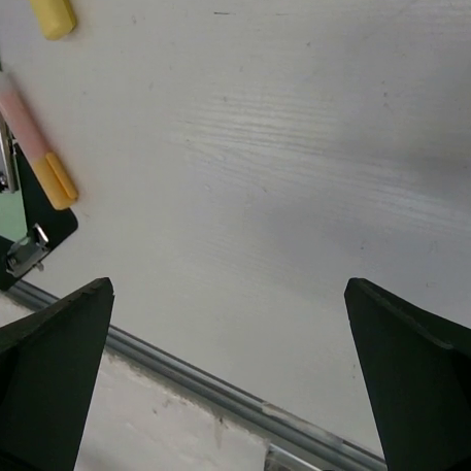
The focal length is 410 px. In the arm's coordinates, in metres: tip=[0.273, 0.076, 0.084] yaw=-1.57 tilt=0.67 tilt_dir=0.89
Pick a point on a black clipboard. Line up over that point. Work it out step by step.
Black clipboard: pixel (59, 224)
Where the gripper would land: (322, 203)
Gap right in the picture ~ -0.244 m
Gap up in the picture ~ -0.070 m
Picture right, in the arm's axes = (cos(yaw), sin(yaw)) = (cos(-1.57), sin(-1.57)) = (0.001, -1.000)
Picture up, in the arm's axes = (-sin(yaw), cos(yaw)) = (1.000, 0.001)
Move = gap right * picture right + gap up * picture up = -0.244 * (0.001, -1.000) + (-0.070) * (1.000, 0.001) = (-0.070, 0.244) m
Target = tip + move = (0.273, 0.076) + (-0.070, 0.244) = (0.203, 0.320) m
Length of the move = sqrt((-0.070)**2 + 0.244**2) = 0.254 m
Lined up already (within 0.02 m)? 0.254 >= 0.02, so no
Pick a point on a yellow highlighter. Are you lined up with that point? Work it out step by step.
Yellow highlighter: pixel (59, 188)
Where the gripper would land: (322, 203)
Gap right in the picture ~ -0.212 m
Gap up in the picture ~ -0.025 m (measured in the arm's xy plane; from this camera angle, the point appears above the landing spot)
Picture right, in the arm's axes = (cos(yaw), sin(yaw)) = (cos(-1.57), sin(-1.57)) = (0.001, -1.000)
Picture up, in the arm's axes = (-sin(yaw), cos(yaw)) = (1.000, 0.001)
Move = gap right * picture right + gap up * picture up = -0.212 * (0.001, -1.000) + (-0.025) * (1.000, 0.001) = (-0.025, 0.212) m
Target = tip + move = (0.273, 0.076) + (-0.025, 0.212) = (0.248, 0.288) m
Length of the move = sqrt((-0.025)**2 + 0.212**2) = 0.213 m
Lined up (within 0.02 m)? 0.213 >= 0.02, so no
